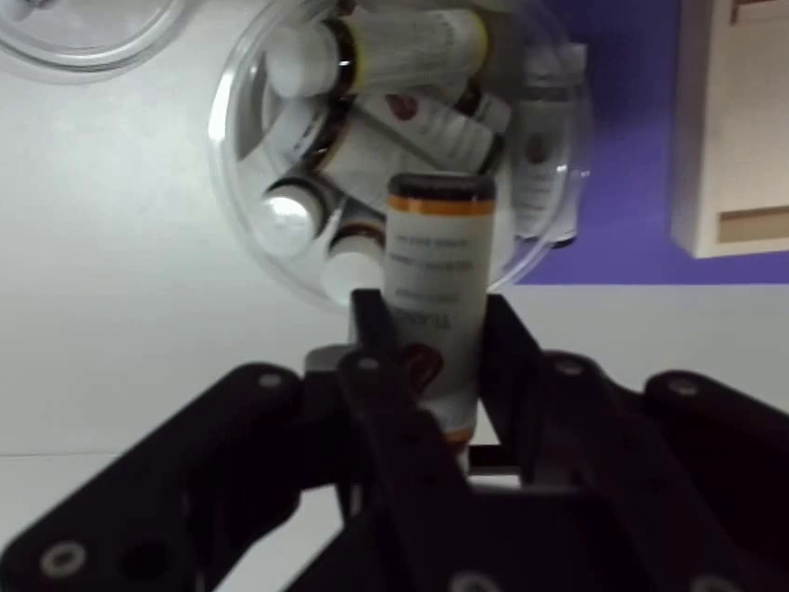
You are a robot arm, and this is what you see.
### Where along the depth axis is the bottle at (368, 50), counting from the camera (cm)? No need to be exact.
About 21 cm from the camera.

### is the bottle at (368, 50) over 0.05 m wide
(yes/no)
No.

